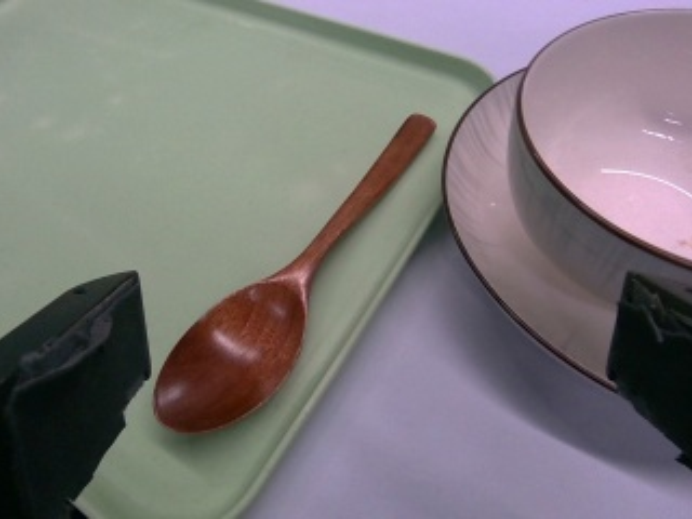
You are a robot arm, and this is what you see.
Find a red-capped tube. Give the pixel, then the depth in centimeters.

No red-capped tube in this image

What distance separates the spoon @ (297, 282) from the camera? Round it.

19 cm

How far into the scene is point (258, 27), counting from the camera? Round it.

30 cm

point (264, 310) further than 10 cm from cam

Yes

